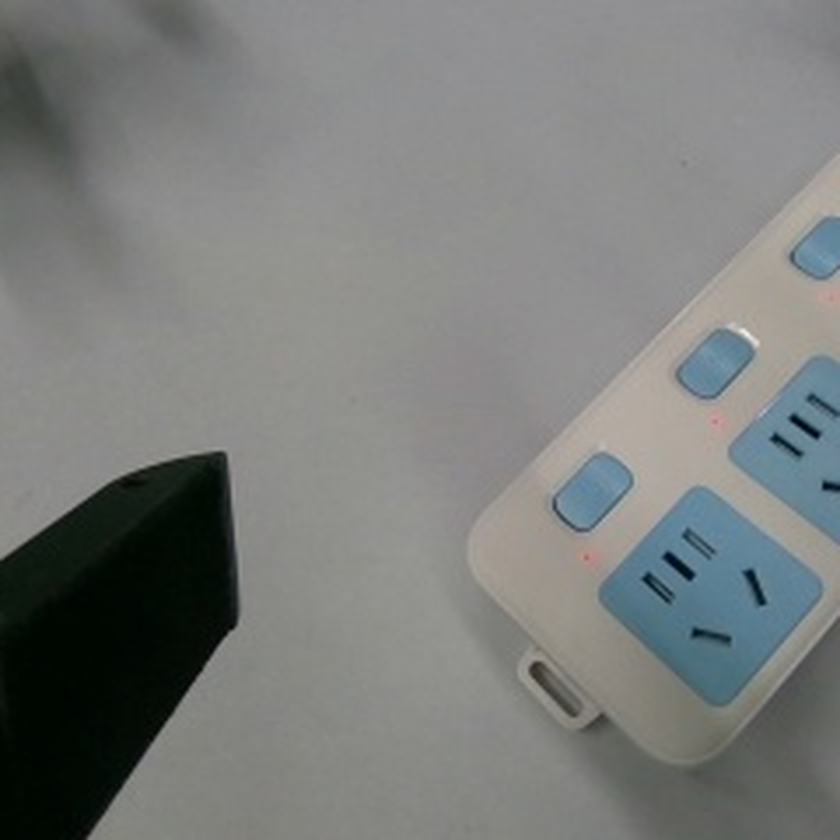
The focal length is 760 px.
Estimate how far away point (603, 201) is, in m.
0.240
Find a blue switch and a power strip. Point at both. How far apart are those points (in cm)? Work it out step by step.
Blue switch: at (600, 481), depth ≈ 17.2 cm
Power strip: at (694, 530), depth ≈ 16.3 cm
Difference across the image ≈ 2.2 cm
Depth difference = 17.2 - 16.3 = 0.9 cm
Total distance = √(difference across the image² + depth difference²) = √(2.2² + 0.9²) = 2.4 cm
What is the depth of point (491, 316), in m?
0.230
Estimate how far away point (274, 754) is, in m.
0.189
